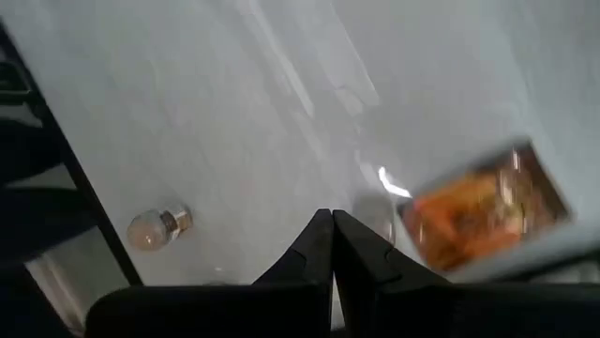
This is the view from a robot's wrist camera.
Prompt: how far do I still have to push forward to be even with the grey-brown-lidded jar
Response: For the fingertips to be even with the grey-brown-lidded jar, the arm must advance 0.166 metres.

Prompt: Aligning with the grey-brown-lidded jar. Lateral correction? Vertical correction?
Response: For a straight-on approach to the grey-brown-lidded jar, shift the end effector 0.160 metres to the left and 0.102 metres down.

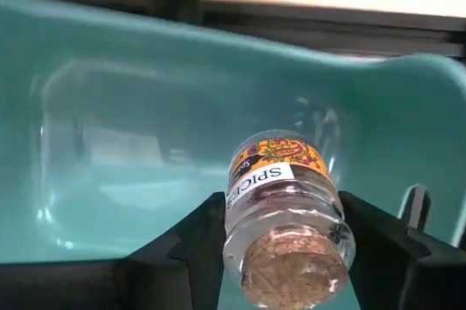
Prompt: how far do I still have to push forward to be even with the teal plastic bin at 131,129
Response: For the fingertips to be even with the teal plastic bin at 131,129, the arm must advance 0.059 metres.

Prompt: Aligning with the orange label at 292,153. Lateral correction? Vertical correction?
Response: For a straight-on approach to the orange label at 292,153, shift the end effector 0.001 metres to the right and 0.023 metres up.

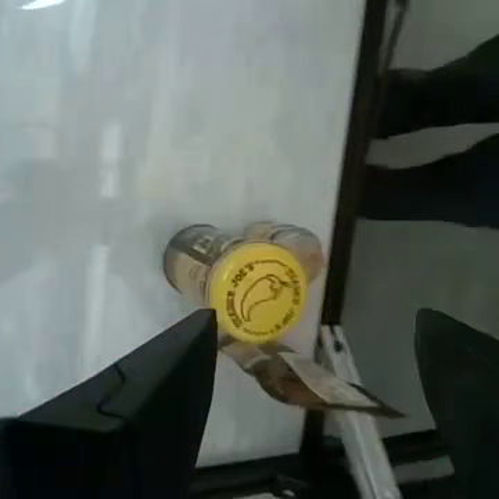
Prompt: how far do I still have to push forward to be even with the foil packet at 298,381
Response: For the fingertips to be even with the foil packet at 298,381, the arm must advance 0.114 metres.

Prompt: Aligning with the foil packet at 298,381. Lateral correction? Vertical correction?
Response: For a straight-on approach to the foil packet at 298,381, shift the end effector 0.000 metres to the left and 0.097 metres down.

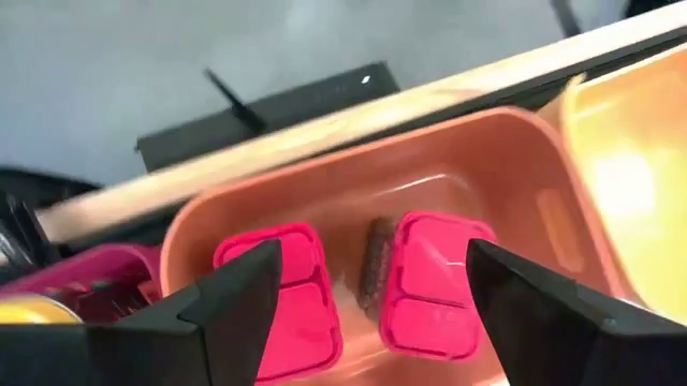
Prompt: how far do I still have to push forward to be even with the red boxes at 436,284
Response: For the fingertips to be even with the red boxes at 436,284, the arm must advance 0.035 metres.

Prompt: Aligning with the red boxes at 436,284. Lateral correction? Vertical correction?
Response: For a straight-on approach to the red boxes at 436,284, shift the end effector 0.030 metres to the right and 0.034 metres down.

